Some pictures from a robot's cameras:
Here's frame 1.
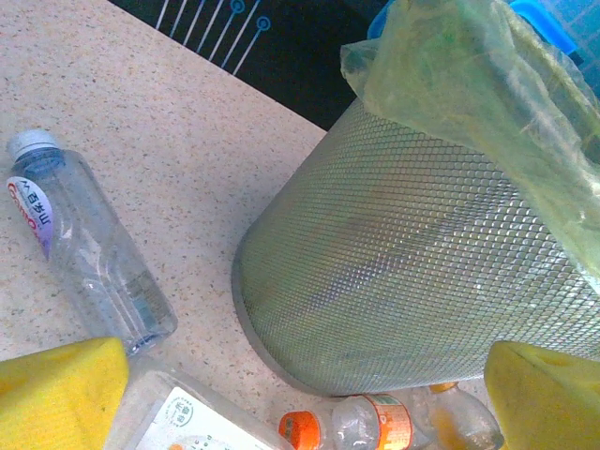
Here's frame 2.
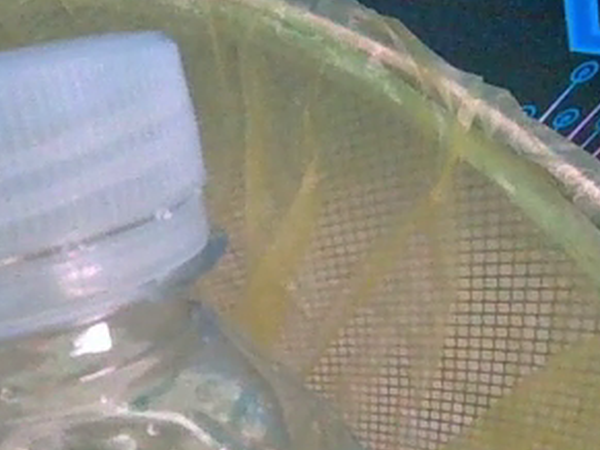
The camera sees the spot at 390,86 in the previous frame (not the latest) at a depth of 165mm.
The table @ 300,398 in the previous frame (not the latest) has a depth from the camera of 330mm.
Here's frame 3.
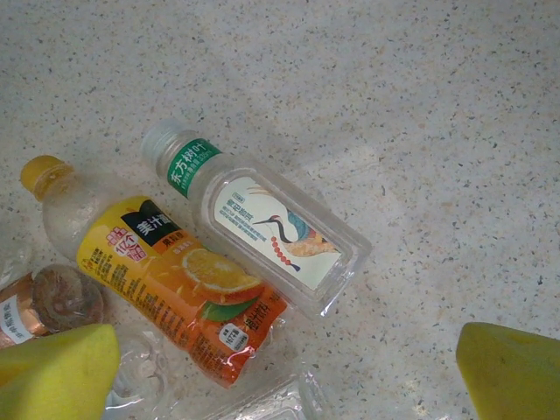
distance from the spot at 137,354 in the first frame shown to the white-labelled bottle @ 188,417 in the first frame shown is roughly 56mm
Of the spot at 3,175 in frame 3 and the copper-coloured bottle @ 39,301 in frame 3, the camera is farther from the spot at 3,175 in frame 3.
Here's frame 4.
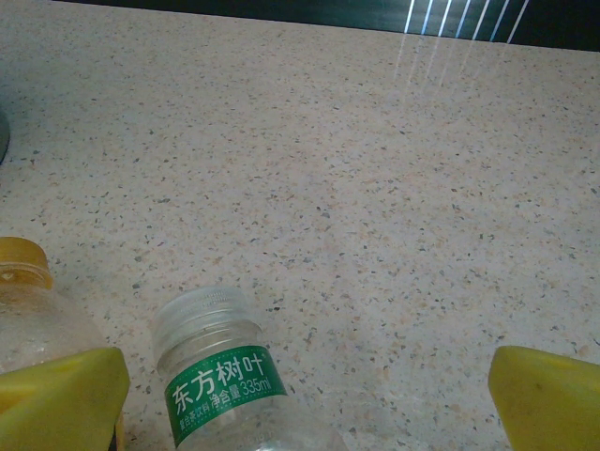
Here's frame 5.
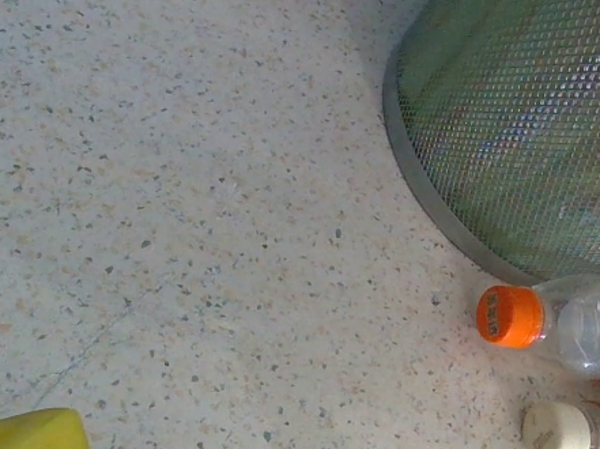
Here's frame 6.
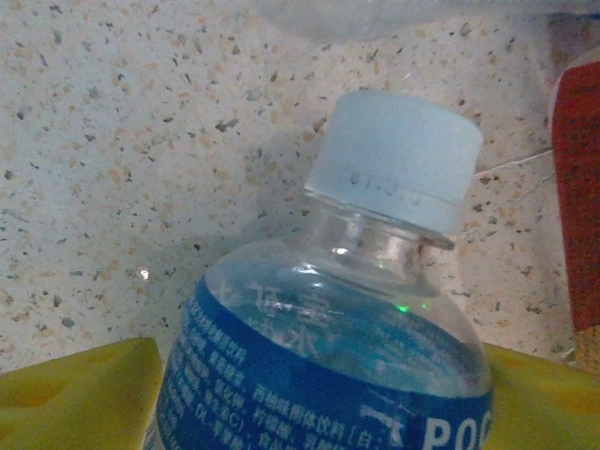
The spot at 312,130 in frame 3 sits 262mm from the camera.
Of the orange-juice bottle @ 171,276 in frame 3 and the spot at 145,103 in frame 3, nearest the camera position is the orange-juice bottle @ 171,276 in frame 3.
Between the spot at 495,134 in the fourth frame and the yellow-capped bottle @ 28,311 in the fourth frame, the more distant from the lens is the spot at 495,134 in the fourth frame.
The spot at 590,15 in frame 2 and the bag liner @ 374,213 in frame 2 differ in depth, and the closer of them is the bag liner @ 374,213 in frame 2.
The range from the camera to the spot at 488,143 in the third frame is 246mm.
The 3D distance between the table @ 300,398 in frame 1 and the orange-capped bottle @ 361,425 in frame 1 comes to 62mm.
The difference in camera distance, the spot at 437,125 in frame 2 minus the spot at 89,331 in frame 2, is 102mm.
